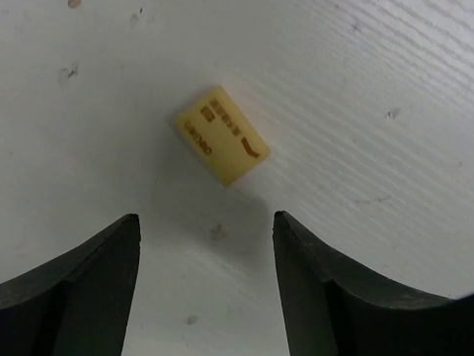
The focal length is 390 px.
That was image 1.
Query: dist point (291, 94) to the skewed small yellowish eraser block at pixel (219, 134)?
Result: About 0.032 meters
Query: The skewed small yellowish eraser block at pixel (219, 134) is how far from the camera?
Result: About 0.144 meters
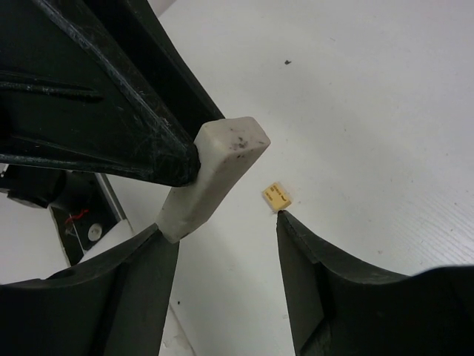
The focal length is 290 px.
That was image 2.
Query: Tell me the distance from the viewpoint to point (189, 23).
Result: About 0.600 meters
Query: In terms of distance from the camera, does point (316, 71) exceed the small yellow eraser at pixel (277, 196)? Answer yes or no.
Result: Yes
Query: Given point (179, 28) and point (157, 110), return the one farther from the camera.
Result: Point (179, 28)
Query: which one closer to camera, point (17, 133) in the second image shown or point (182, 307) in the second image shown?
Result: Point (17, 133) in the second image shown
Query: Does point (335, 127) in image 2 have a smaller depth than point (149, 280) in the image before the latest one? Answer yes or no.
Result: No
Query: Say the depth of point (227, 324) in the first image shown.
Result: About 0.180 meters
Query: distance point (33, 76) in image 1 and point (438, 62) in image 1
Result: About 0.157 meters
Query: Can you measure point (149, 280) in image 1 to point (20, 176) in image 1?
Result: About 0.074 meters
